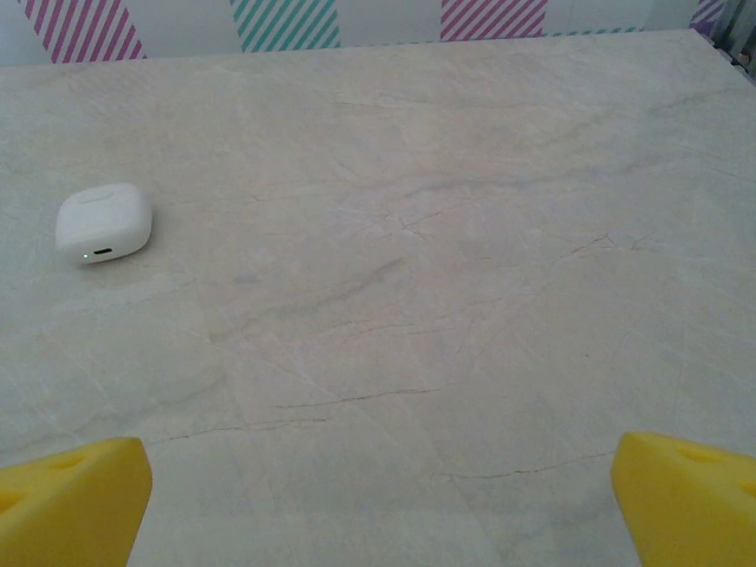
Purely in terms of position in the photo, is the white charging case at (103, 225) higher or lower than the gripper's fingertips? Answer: In the photo, the white charging case at (103, 225) appears higher than the gripper's fingertips.
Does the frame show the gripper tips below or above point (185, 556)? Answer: In the frame, the gripper tips are above point (185, 556).
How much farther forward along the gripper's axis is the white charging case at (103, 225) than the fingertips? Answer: Around 14.7 cm forward.
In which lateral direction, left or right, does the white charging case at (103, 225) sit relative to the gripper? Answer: Left, that's it.
